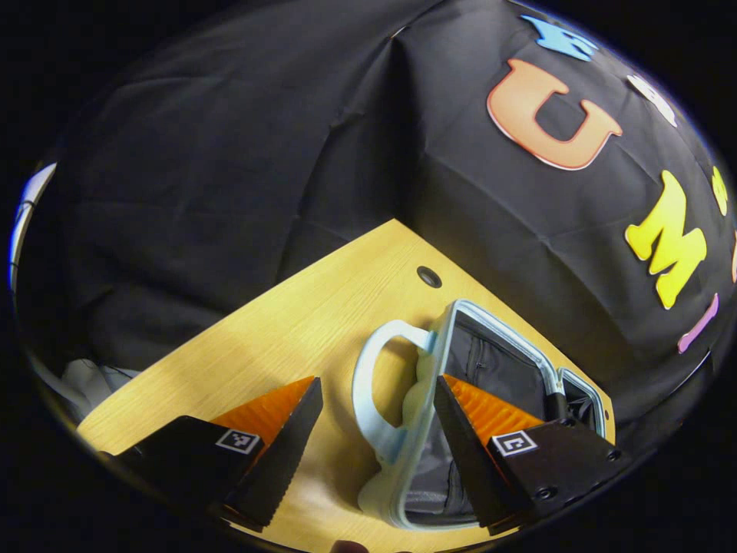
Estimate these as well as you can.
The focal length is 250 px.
Input: The surface at (536, 371) to the suitcase @ (434, 361), how far (inches)?
Output: 7.8
Input: Is the surface at (210, 164) farther from the camera than the suitcase @ (434, 361), or is it the other way around?
Output: surface at (210, 164)
Input: Which of the surface at (266, 205) and the surface at (536, 371) is the camera farther from?
Output: surface at (266, 205)
Input: What's the depth to the surface at (491, 244) (inches)?
Output: 17.7
Input: The surface at (397, 116) — depth (inches)?
Output: 15.7
Input: does the surface at (375, 111) sit further than 30 inches away from the lens
Output: Nope.
Input: how far away is the surface at (210, 164) from the surface at (397, 116)
Use inches.
Output: 15.2
Input: What distance is there between the surface at (491, 244) and the surface at (266, 205) (inches)?
Output: 19.0
